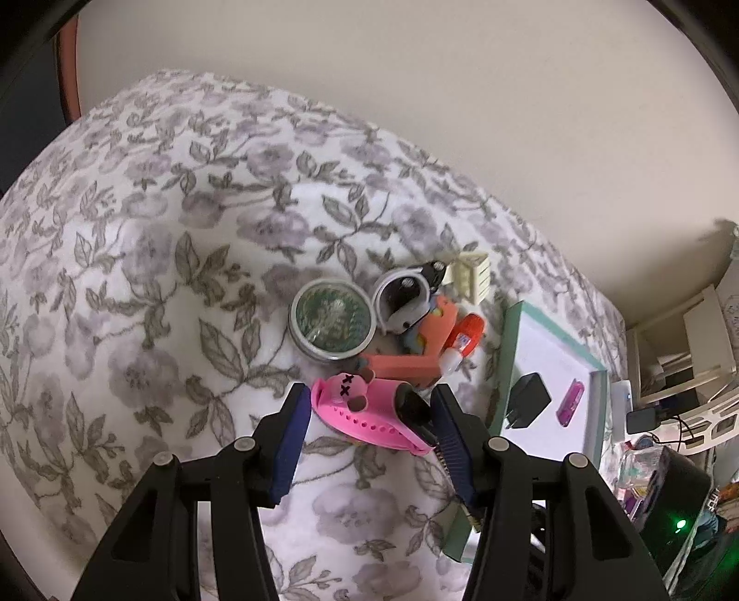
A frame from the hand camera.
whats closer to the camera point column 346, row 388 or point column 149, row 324 Point column 346, row 388
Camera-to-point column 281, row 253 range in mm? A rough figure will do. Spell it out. Two hundred fifty-five millimetres
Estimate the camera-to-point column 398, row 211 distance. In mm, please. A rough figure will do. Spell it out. Three hundred twenty-four millimetres
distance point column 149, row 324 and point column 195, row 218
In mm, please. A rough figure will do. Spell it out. One hundred nineteen millimetres
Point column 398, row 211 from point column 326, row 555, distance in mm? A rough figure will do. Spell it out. Three hundred sixty-six millimetres
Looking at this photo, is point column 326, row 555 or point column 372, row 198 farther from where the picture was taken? Point column 372, row 198
